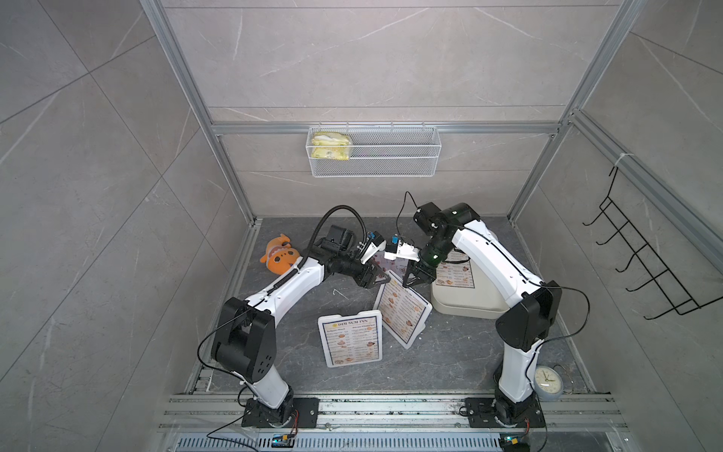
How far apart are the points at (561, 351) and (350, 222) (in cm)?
88.1
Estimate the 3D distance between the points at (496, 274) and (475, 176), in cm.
69.1
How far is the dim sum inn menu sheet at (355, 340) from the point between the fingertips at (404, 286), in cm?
20.5
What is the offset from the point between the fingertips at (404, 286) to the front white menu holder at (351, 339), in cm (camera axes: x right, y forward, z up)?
-14.8, 0.0, -15.0
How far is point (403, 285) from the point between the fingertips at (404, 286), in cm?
1.0
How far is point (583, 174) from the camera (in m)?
0.873
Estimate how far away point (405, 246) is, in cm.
70.4
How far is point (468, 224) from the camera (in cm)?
57.3
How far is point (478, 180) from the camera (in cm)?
112.1
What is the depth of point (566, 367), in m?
0.832
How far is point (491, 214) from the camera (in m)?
1.266
